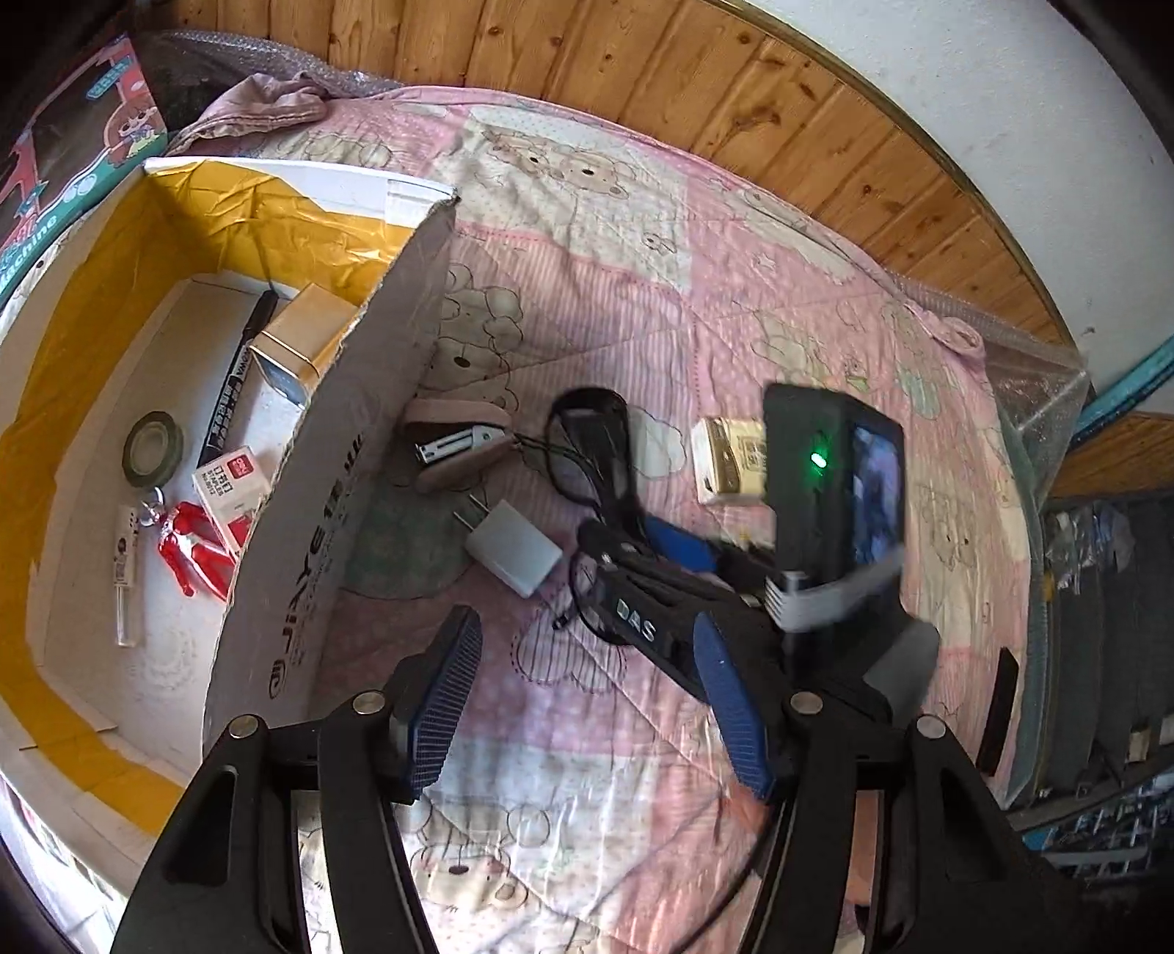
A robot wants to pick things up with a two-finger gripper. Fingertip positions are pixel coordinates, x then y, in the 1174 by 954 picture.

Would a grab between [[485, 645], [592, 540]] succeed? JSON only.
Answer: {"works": false, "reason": "blocked"}

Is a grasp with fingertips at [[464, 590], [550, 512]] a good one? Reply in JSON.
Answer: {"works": true}

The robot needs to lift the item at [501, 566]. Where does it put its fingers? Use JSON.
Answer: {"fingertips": [[478, 589], [541, 515]]}

